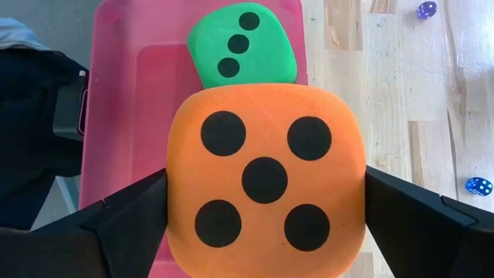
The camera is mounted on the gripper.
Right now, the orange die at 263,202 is 15 millimeters from the gripper tips.
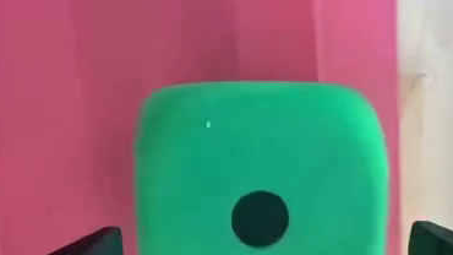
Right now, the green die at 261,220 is 12 millimeters from the gripper tips.
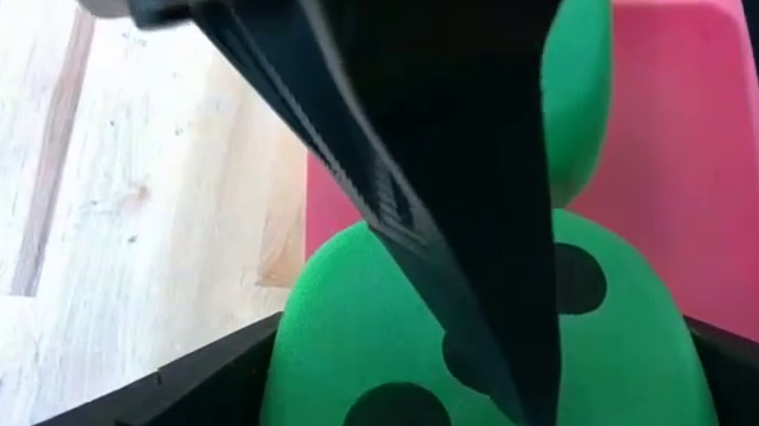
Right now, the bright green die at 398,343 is 33 millimeters from the gripper tips.
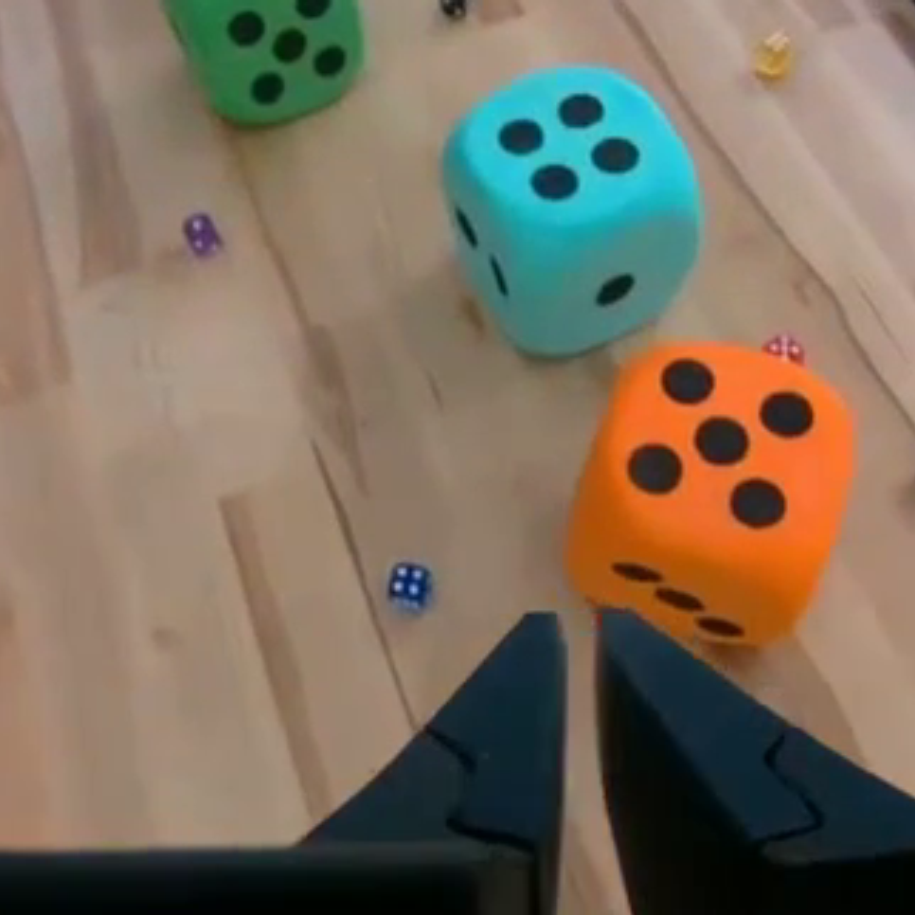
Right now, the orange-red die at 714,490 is 181 millimeters from the gripper tips.
